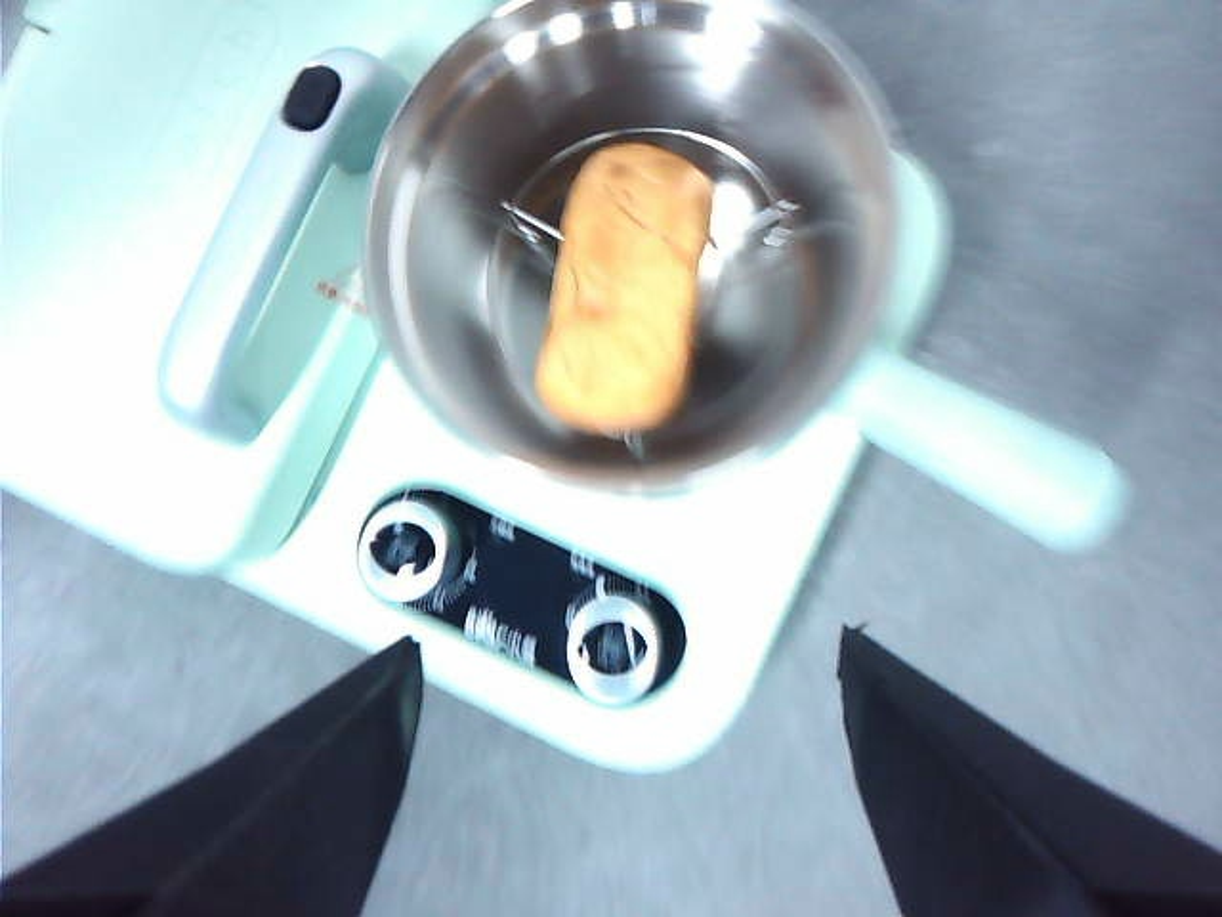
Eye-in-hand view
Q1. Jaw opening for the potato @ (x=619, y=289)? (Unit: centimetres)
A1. 4.3cm

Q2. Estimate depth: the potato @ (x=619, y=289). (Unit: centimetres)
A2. 25.1cm

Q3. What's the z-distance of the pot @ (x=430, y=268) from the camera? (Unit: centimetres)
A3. 26.5cm

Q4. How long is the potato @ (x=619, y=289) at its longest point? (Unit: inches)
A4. 3.5in

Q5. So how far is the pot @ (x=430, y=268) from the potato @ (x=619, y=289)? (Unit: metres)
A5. 0.061m

